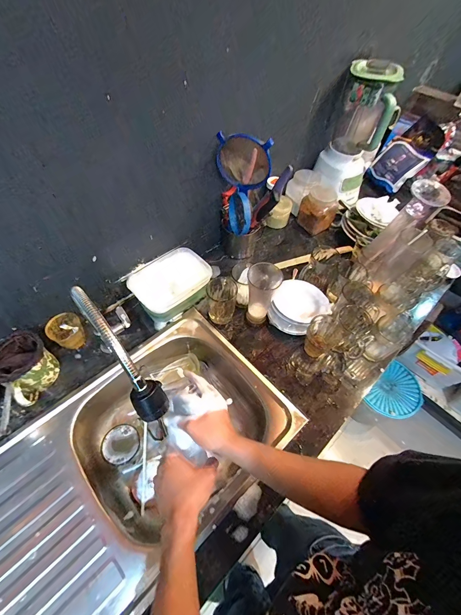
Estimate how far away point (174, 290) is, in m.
0.703
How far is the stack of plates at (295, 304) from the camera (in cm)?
74.1
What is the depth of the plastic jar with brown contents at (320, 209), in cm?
93.1
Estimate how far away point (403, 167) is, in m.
1.043
